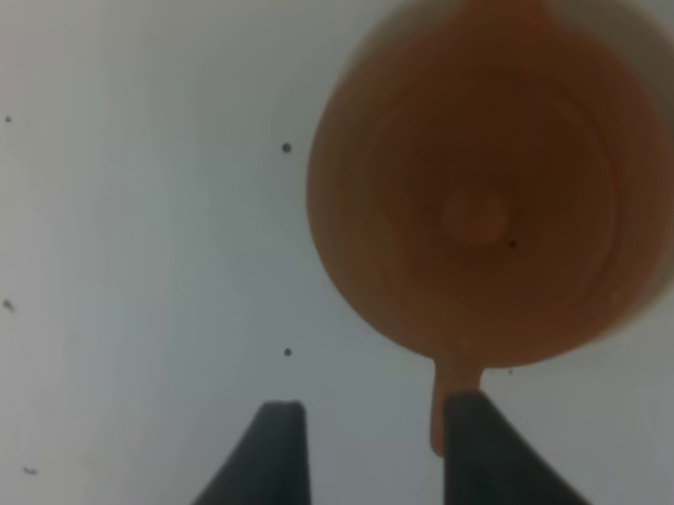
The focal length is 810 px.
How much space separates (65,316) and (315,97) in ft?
0.399

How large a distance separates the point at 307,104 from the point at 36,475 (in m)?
0.175

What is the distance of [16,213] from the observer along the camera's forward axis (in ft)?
0.948

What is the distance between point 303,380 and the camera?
26.6cm

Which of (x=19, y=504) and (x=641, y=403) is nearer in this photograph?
(x=641, y=403)

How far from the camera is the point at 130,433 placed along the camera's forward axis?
290 millimetres

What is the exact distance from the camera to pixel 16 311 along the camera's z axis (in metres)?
0.296

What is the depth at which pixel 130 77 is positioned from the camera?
0.265 meters

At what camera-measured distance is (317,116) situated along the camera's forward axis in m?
0.248

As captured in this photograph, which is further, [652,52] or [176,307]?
[176,307]

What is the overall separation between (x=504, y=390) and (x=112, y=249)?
0.138 m

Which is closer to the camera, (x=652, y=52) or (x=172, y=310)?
(x=652, y=52)

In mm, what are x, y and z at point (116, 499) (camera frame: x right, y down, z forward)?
(-80, 89, 298)

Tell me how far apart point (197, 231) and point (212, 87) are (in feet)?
0.156

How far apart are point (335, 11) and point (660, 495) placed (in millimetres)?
171

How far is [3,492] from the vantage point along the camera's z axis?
31.5 cm

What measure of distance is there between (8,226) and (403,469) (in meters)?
0.162

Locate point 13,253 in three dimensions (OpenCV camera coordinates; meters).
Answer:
(-0.115, 0.000, 0.292)

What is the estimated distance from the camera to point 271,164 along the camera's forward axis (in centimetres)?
25.5

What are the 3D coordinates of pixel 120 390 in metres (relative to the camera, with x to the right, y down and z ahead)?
(-0.076, 0.048, 0.288)

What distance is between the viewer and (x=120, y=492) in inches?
11.68
